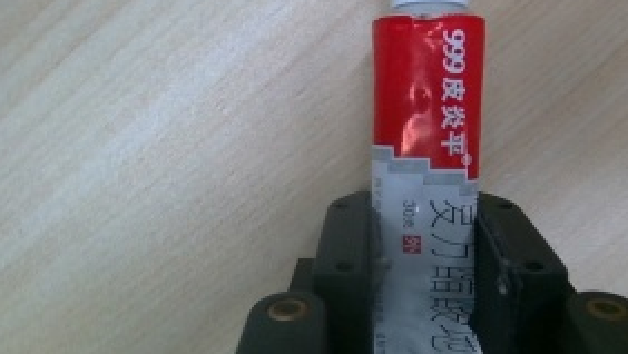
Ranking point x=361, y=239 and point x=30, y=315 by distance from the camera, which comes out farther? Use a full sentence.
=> Depth comparison of point x=361, y=239 and point x=30, y=315: the farther is point x=30, y=315.
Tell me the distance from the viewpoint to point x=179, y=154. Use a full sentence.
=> The z-distance from the camera to point x=179, y=154 is 11.1 cm.
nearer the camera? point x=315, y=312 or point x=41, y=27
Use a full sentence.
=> Between point x=315, y=312 and point x=41, y=27, the one closer to the camera is point x=315, y=312.
